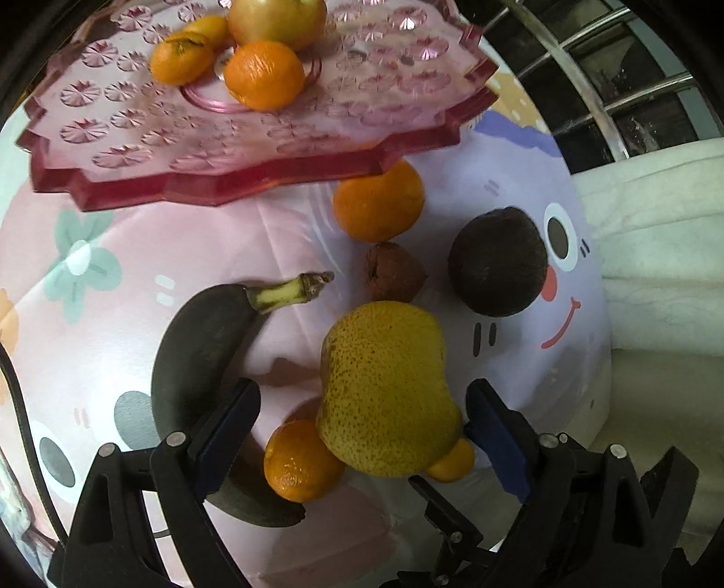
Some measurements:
**Question:** Does the left side of the frame lie nearer to the dark avocado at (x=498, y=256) than the right side does?
**Answer:** No

**Question:** If this photo were printed and then turned round through a full circle, which side would the dark avocado be on, right or left?
**Answer:** Right

